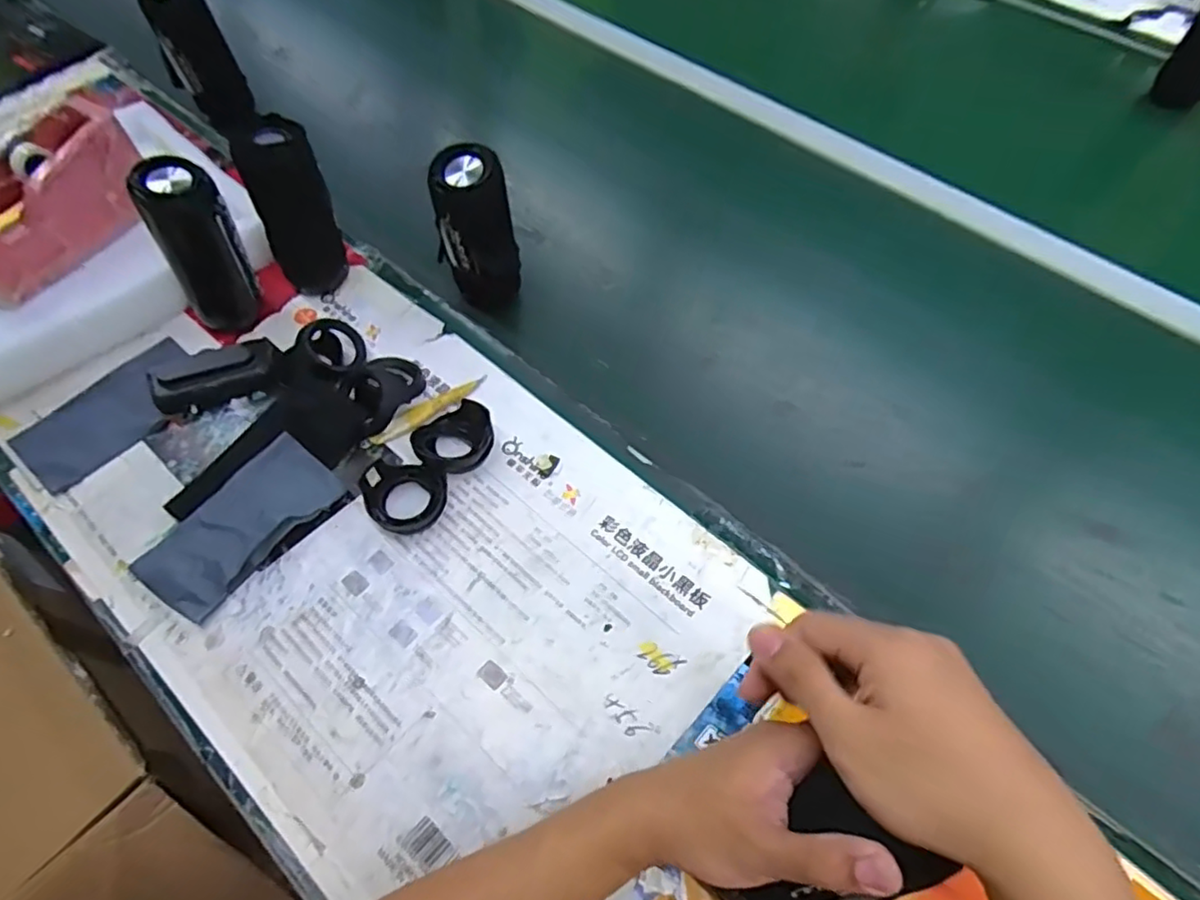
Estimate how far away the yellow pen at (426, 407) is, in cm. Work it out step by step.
Edges: (368, 444), (482, 378)
Actual span across the line of sight ≈ 11.9 cm
Apparent span = √((482 - 368)² + (444 - 378)²) = 132 px
Focal length ≈ 630 px
Distance = focal length × actual span / apparent span = 630 × 11.9 / 132 = 56.8 cm
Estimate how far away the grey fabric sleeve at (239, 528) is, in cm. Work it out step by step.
Edges: (160, 600), (317, 459)
Actual span across the line of sight ≈ 16.9 cm
Apparent span = √((317 - 160)² + (600 - 459)²) = 211 px
Distance = focal length × actual span / apparent span = 630 × 16.9 / 211 = 50.5 cm
